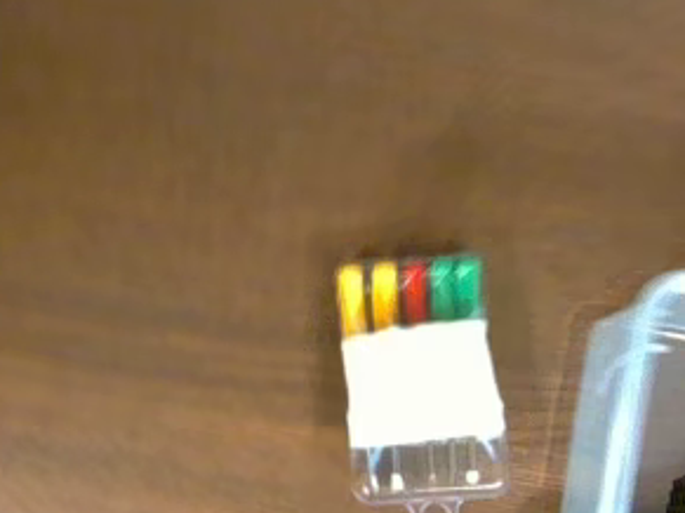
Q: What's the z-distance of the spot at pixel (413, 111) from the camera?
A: Estimated at 39.2 centimetres.
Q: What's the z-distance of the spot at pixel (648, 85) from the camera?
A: Estimated at 39.4 centimetres.
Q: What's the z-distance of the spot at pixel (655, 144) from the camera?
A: Estimated at 38.9 centimetres.
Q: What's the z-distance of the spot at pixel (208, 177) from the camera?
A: Estimated at 38.7 centimetres.
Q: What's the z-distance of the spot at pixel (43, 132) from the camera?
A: Estimated at 39.2 centimetres.
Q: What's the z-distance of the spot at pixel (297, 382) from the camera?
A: Estimated at 37.1 centimetres.
